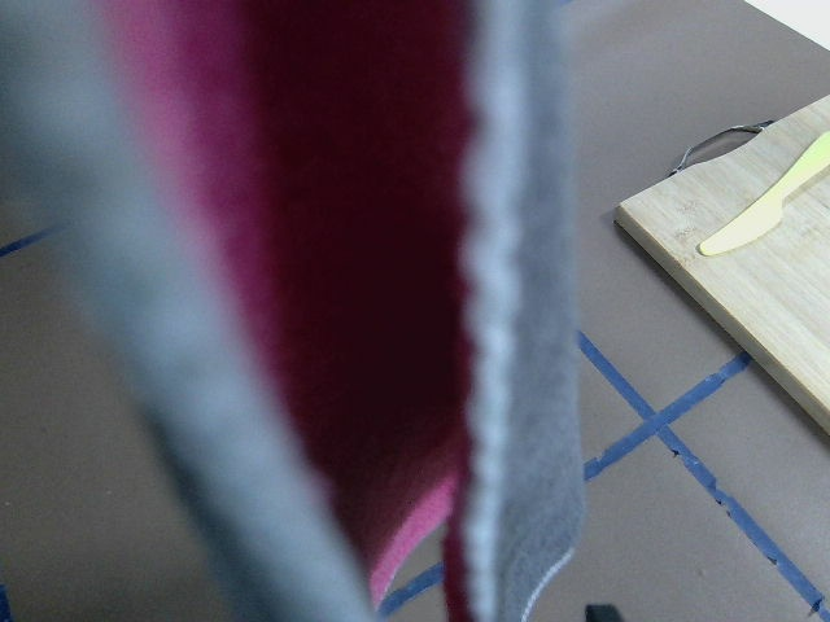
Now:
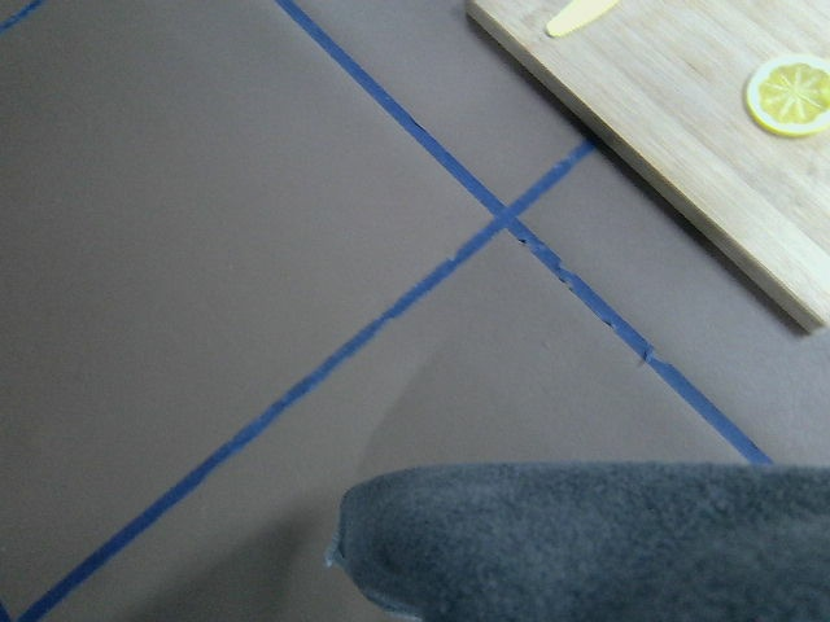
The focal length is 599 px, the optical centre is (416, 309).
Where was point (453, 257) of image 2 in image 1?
[600, 457]
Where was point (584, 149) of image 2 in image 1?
[736, 367]
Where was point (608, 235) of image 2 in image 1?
[766, 459]
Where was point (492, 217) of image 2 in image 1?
[641, 421]
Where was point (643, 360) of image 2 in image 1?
[814, 611]
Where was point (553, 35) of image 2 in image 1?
[705, 254]
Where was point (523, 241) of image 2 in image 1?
[675, 452]
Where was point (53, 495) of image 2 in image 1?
out of view
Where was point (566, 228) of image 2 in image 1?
[720, 445]
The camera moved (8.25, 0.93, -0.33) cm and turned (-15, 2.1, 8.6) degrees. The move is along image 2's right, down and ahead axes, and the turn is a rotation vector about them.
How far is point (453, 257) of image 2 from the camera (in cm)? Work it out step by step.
Same point in image 1: (600, 457)
Lens distortion: small
Without the rotation = (600, 457) rotated by (15, -2.1, -8.6) degrees = (580, 271)
Shift in x = 580 - 453 = 127 px
Pixels from centre = 580 - 416 = 164 px
Depth = (focal length * move right - pixels from centre * move ahead) / shift = (599 * 8.25 - 164 * (-0.33)) / 127 = (4941.75 - (-54.12)) / 127 = 4995.87 / 127 = 39.3 cm
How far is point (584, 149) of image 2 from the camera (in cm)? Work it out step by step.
Same point in image 1: (736, 367)
Lens distortion: small
Without the rotation = (736, 367) rotated by (15, -2.1, -8.6) degrees = (707, 163)
Shift in x = 707 - 584 = 123 px
Pixels from centre = 707 - 416 = 291 px
Depth = (focal length * move right - pixels from centre * move ahead) / shift = (599 * 8.25 - 291 * (-0.33)) / 123 = (4941.75 - (-96.03)) / 123 = 5037.78 / 123 = 41.0 cm
